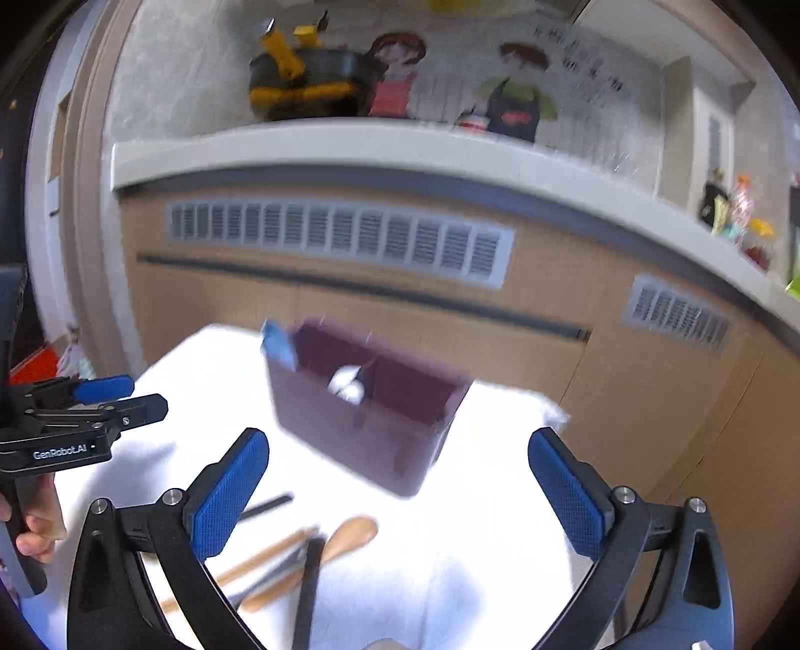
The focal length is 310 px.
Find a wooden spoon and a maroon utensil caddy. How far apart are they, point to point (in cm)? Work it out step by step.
Wooden spoon: at (356, 531), depth ≈ 22.5 cm
Maroon utensil caddy: at (390, 438), depth ≈ 23.3 cm
Gap across the image ≈ 9.1 cm
Depth gap = 23.3 − 22.5 = 0.8 cm
Straight-line distance = √(gap across the image² + depth gap²) = √(9.1² + 0.8²) = 9.1 cm
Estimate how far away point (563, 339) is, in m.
0.403
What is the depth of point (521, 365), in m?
0.428
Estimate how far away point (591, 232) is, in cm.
32.5
